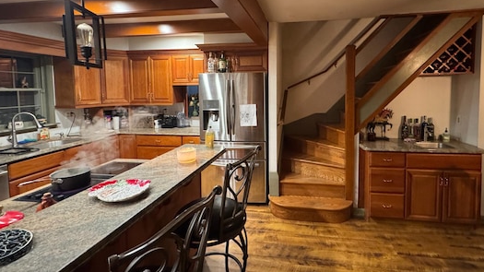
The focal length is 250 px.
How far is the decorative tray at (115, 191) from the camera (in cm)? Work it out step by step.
Edge pixels: (88, 193), (149, 188)
Actual span ≈ 31.3 cm
Span in pixels = √((149 - 88)² + (193 - 188)²) = 61 px
Depth = focal length · actual span / span in pixels = 250 · 31.3 / 61 = 128.3 cm
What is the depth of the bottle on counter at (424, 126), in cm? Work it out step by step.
Edge pixels: (424, 115), (425, 141)
Actual span ≈ 34.0 cm
Span in pixels = √((425 - 424)² + (141 - 115)²) = 26 px
Depth = focal length · actual span / span in pixels = 250 · 34.0 / 26 = 326.9 cm
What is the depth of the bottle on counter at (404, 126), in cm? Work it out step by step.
Edge pixels: (404, 115), (404, 139)
Actual span ≈ 33.0 cm
Span in pixels = 139 - 115 = 24 px
Depth = focal length · actual span / span in pixels = 250 · 33.0 / 24 = 343.8 cm
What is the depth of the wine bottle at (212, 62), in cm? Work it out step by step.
Edge pixels: (211, 52), (211, 72)
Actual span ≈ 29.1 cm
Span in pixels = 72 - 52 = 20 px
Depth = focal length · actual span / span in pixels = 250 · 29.1 / 20 = 363.8 cm
